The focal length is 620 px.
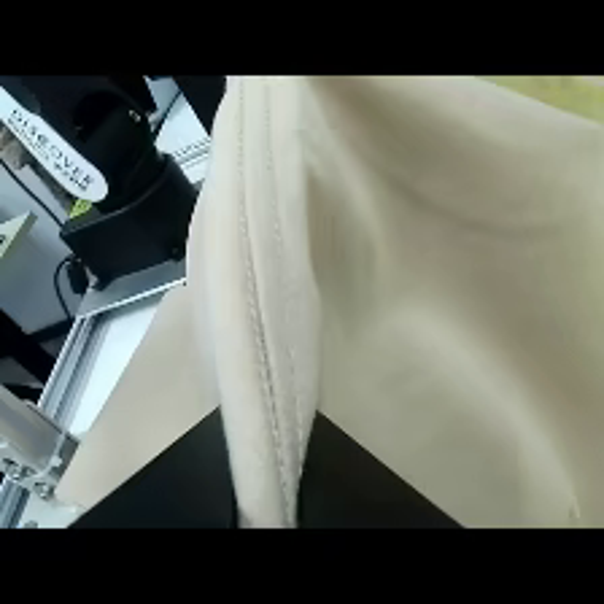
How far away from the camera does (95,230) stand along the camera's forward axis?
659 millimetres

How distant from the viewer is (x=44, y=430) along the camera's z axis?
44.3 cm

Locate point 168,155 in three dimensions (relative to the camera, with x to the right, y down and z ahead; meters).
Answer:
(-0.101, -0.196, 0.669)

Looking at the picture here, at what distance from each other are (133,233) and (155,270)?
4.7 cm

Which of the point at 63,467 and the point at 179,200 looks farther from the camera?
the point at 179,200

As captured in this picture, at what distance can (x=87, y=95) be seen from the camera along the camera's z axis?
0.587 meters

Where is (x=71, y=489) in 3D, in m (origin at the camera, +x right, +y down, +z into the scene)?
(-0.131, 0.106, 0.426)

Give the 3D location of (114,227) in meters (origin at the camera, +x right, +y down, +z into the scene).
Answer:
(-0.155, -0.114, 0.651)

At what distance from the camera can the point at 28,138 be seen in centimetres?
58.4

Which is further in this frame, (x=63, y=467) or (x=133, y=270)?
(x=133, y=270)

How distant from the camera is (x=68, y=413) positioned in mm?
596

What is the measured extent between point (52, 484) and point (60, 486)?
2.4 centimetres

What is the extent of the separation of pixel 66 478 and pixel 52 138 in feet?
1.056

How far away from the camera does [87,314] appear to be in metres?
0.694

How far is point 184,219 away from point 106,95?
143 mm

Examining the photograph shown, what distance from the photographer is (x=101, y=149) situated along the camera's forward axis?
594 mm

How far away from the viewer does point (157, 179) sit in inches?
25.38

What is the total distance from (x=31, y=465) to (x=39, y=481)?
0.073 ft

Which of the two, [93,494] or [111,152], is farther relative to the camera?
[111,152]

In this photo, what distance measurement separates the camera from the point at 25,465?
43.5 cm

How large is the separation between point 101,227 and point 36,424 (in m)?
0.280
